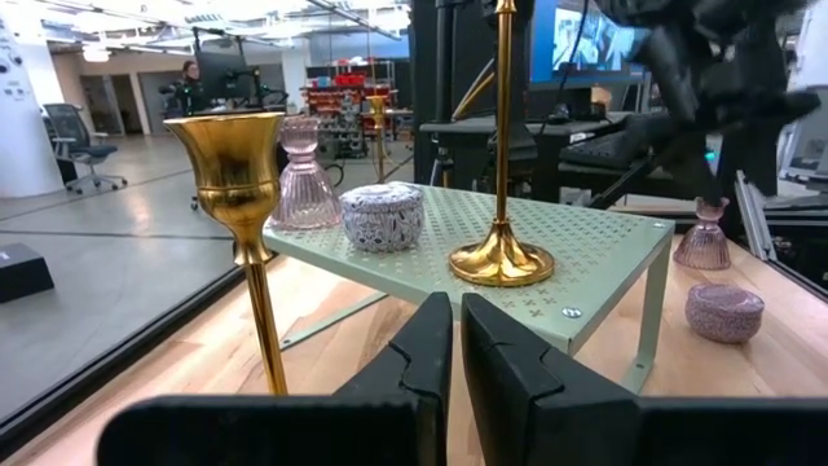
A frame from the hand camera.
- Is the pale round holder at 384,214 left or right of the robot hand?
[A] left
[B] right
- A
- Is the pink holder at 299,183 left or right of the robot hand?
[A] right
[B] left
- B
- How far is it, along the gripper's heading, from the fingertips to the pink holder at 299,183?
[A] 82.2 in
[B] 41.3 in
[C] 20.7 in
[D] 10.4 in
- D
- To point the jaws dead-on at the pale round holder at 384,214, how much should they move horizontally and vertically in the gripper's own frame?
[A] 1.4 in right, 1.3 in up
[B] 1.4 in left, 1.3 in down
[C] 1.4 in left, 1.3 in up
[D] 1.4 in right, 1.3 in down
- B
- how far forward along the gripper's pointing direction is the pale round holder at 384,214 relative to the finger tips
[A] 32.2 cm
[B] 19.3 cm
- B
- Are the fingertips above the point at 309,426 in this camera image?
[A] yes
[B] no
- A
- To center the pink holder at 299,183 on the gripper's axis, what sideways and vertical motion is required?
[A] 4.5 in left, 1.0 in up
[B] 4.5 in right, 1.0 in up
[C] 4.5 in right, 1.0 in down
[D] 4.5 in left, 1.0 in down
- D
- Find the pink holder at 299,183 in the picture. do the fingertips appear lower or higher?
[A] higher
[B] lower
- B
